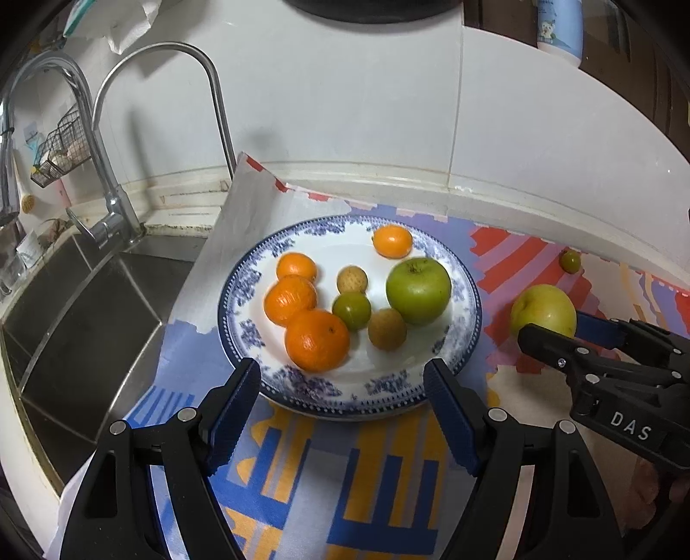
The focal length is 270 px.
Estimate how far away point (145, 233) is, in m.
0.361
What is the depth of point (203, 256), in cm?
22.2
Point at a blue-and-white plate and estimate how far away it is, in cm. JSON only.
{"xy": [467, 301], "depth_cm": 20.0}
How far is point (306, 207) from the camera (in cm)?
29.5
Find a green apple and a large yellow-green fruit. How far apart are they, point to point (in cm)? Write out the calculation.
Green apple: pixel (417, 290), depth: about 17.1 cm
Large yellow-green fruit: pixel (542, 310), depth: about 13.1 cm
Offset in the image plane: about 7.6 cm
Depth offset = 17.1 - 13.1 = 4.0 cm
Distance = sqrt(offset in the image plane^2 + depth offset^2) = sqrt(7.6^2 + 4.0^2) = 8.6 cm
